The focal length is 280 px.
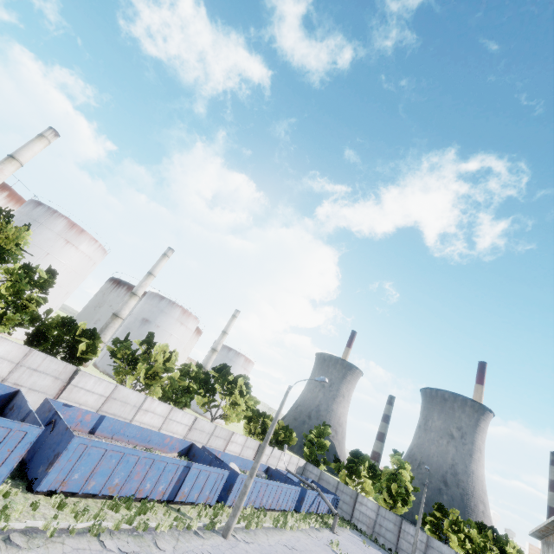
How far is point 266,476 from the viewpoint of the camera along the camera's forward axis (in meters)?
29.0

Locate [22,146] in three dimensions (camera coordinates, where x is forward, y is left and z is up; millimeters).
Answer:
(36250, 33248, 17049)

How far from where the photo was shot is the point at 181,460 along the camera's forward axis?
1619 centimetres

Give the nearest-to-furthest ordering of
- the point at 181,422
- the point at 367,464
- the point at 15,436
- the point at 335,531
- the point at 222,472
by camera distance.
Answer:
the point at 15,436 < the point at 222,472 < the point at 181,422 < the point at 335,531 < the point at 367,464

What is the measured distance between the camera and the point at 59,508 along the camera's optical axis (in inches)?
429

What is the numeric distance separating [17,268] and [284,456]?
3435 centimetres

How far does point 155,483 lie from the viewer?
15.1m

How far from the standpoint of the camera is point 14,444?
33.7 ft

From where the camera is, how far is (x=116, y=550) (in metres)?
10.5

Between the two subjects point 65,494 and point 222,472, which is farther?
point 222,472

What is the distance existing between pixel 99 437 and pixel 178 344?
42976 millimetres

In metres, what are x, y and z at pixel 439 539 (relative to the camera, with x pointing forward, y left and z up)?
(35.22, -20.64, -33.40)

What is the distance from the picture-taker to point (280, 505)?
25.4 m

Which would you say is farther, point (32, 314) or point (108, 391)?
point (32, 314)

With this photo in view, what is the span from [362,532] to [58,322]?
1665 inches

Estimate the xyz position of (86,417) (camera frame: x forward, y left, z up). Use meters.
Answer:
(15.92, 10.97, -8.09)

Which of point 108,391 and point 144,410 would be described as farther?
point 144,410

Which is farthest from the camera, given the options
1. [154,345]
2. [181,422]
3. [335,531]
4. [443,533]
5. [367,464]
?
[367,464]

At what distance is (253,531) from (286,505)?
9611 mm

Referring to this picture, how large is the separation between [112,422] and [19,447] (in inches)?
285

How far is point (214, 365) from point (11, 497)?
6392cm

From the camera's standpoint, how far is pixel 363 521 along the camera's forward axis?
3659 centimetres

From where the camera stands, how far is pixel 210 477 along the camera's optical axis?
59.8 ft
